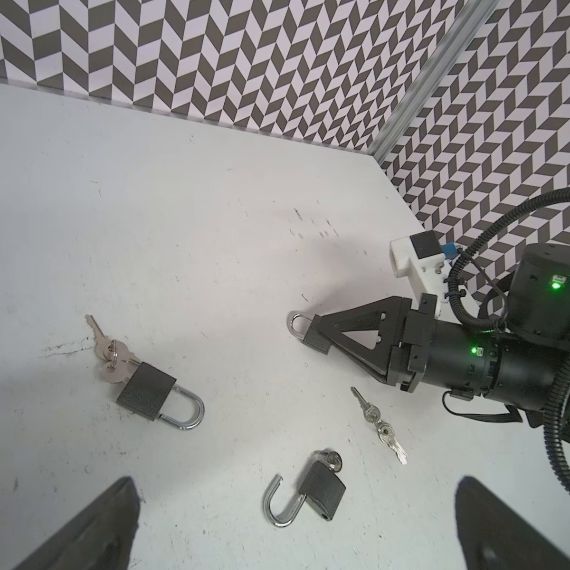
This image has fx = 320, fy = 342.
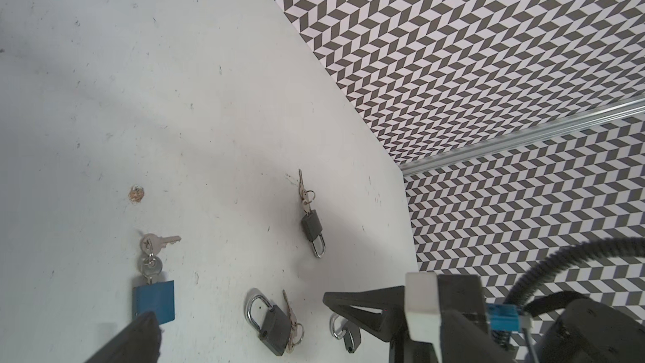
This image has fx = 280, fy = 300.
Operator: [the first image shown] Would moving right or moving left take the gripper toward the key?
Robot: right
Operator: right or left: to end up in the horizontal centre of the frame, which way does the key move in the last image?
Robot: right
